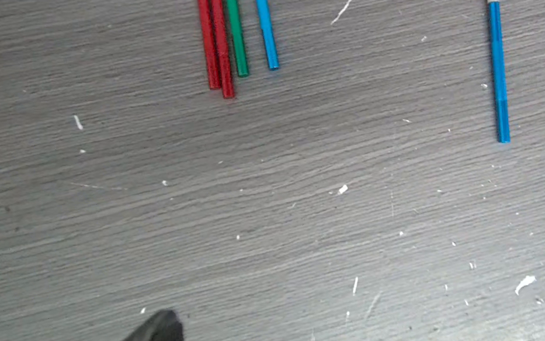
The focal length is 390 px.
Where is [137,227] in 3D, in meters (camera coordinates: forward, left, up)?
(0.280, 0.080, -0.031)

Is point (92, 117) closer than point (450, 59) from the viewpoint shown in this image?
No

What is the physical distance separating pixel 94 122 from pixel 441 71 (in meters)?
0.234

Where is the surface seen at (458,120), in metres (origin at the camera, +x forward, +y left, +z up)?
(0.248, -0.128, 0.032)

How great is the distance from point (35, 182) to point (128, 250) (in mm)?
71

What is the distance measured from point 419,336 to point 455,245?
58 mm

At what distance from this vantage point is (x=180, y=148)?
27.8 centimetres

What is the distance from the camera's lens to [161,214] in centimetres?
27.8

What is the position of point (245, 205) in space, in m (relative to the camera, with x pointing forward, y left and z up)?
(0.270, 0.014, -0.020)

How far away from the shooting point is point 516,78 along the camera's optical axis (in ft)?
0.795

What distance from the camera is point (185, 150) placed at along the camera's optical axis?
0.277 metres

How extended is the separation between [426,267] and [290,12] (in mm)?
187

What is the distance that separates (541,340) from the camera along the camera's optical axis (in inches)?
9.33

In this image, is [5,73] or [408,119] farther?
[5,73]

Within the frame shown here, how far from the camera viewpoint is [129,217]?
28.1cm

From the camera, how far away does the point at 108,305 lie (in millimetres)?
281

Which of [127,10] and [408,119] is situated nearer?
[408,119]

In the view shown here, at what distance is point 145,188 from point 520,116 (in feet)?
0.838

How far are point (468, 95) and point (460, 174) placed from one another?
0.052 m

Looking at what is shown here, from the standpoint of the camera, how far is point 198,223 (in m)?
0.274

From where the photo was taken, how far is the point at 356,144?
0.259m
